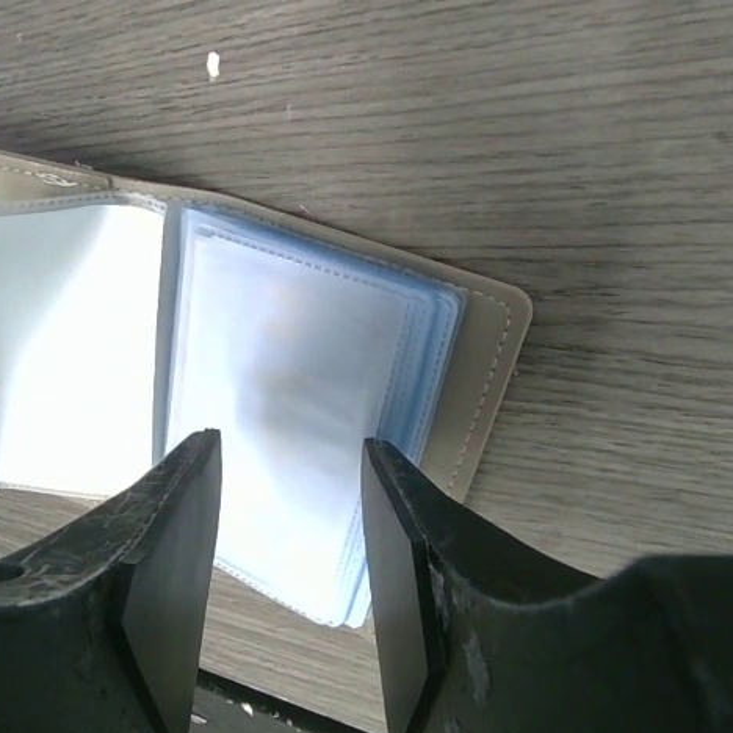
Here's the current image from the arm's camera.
Is the grey-olive bifold card holder at (135, 312) still farther away than 0.02 m along the line the tool tip is pointing? Reply YES or NO.
YES
How far left or right should I steer the arm to line up with the grey-olive bifold card holder at (135, 312) in metres? Tell me briefly.
0.039 m to the left.
